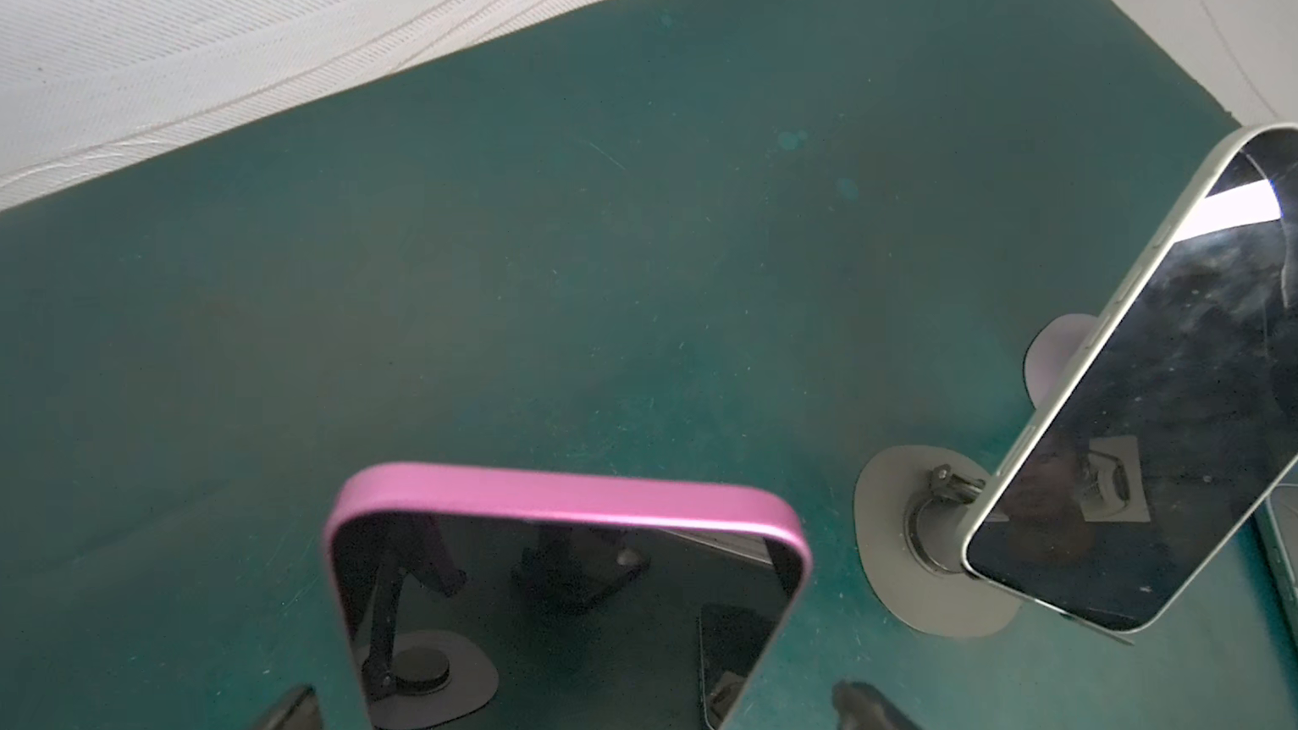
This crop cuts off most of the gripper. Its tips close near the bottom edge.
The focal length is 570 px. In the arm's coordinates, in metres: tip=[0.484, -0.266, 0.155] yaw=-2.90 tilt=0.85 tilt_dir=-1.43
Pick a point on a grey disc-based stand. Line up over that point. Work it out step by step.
Grey disc-based stand: pixel (940, 602)
Going straight down, the gripper lands at: (537, 676)
Offset right in the image: about 0.179 m
Offset up in the image: about 0.027 m
Image right, in the arm's axes = (cos(yaw), sin(yaw)) = (cos(-2.90), sin(-2.90)) = (-0.971, -0.239)
Image up, in the arm's axes = (-sin(yaw), cos(yaw)) = (0.239, -0.971)
Move = offset right * image right + offset up * image up = 0.179 * (-0.971, -0.239) + 0.027 * (0.239, -0.971) = (-0.167, -0.069) m
Goal = tip + move = (0.484, -0.266) + (-0.167, -0.069) = (0.317, -0.335) m
Length of the move = sqrt((-0.167)^2 + (-0.069)^2) = 0.181 m
Lined up to begin with (within 0.02 m)? 0.181 >= 0.02, so no
